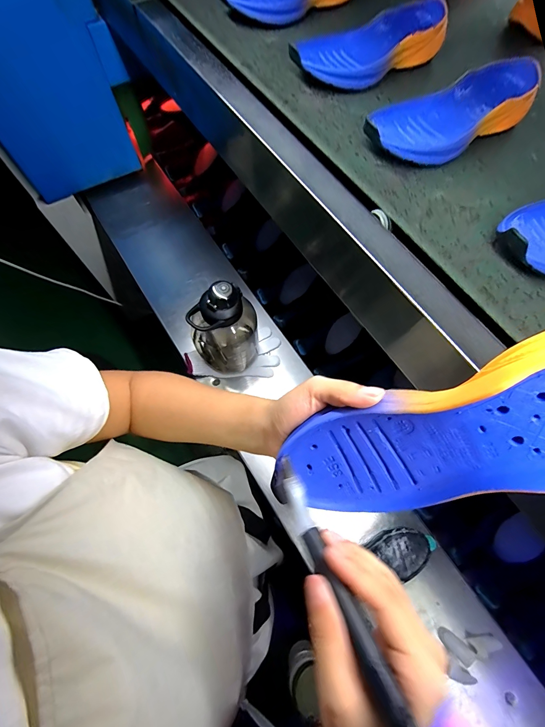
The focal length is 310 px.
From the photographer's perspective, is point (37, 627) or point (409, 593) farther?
point (409, 593)

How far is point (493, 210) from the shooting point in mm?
358

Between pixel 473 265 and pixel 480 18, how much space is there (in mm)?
565

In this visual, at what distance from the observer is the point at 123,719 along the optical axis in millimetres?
137

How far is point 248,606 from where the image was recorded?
29.1 cm

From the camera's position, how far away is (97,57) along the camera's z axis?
2.419 ft

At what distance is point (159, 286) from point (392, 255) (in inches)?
26.26

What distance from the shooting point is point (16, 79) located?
2.236ft

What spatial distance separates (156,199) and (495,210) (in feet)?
3.058

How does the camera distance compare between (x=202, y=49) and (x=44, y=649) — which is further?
(x=202, y=49)

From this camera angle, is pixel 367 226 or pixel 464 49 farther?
pixel 464 49

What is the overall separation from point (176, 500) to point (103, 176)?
1.047m

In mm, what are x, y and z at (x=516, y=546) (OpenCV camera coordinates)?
(506, 383, 587)

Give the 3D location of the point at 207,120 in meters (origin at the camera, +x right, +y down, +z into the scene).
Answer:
(-0.107, -0.405, 0.551)

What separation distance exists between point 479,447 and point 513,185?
14.32 inches

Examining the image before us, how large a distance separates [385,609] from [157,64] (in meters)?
0.835

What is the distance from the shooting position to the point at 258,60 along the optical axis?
490mm

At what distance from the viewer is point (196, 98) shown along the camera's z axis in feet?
1.691

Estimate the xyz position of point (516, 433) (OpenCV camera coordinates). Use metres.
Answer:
(0.147, 0.043, 0.175)

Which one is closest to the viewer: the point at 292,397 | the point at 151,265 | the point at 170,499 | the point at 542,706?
the point at 292,397

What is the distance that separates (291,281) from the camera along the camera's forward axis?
869mm

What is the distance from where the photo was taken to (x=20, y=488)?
17.6cm

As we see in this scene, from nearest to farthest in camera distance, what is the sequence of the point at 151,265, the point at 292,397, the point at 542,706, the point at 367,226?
the point at 292,397, the point at 367,226, the point at 542,706, the point at 151,265
